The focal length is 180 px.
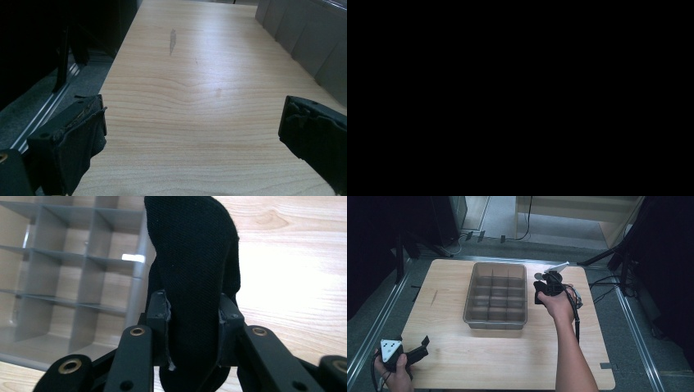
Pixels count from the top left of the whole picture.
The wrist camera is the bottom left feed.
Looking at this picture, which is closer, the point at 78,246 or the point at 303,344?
the point at 303,344

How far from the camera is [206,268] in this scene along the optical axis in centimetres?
7.3

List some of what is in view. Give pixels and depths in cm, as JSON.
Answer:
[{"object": "tray", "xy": [74, 269], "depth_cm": 26.2}]

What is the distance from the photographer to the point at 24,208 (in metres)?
0.246

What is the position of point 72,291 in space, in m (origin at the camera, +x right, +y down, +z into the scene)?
(-0.148, -0.004, 0.260)

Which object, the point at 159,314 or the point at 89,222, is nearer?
the point at 159,314

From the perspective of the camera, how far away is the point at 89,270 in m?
0.219

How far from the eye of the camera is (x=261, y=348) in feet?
0.199

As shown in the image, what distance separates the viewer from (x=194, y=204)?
68 millimetres

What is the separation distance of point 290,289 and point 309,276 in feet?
0.092

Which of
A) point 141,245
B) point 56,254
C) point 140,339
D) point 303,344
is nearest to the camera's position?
point 140,339

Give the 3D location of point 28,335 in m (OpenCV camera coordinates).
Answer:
(-0.190, 0.056, 0.231)

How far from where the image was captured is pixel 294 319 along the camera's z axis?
0.216 m

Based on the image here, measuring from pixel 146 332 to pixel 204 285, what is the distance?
0.031 metres

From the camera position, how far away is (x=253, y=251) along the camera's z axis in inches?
8.97

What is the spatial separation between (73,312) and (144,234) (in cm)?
17.0

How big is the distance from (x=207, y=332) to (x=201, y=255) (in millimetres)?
35

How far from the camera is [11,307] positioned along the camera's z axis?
273 millimetres
